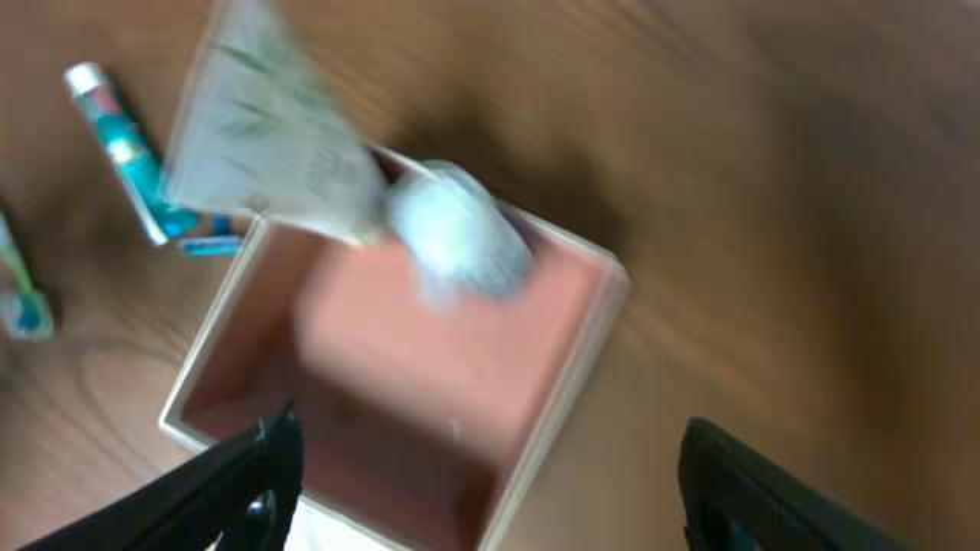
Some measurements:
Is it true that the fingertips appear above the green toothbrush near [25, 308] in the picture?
No
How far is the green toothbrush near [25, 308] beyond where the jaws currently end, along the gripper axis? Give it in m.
About 0.233 m
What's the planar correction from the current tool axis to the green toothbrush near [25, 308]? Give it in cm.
Left: 32.8 cm; down: 9.6 cm
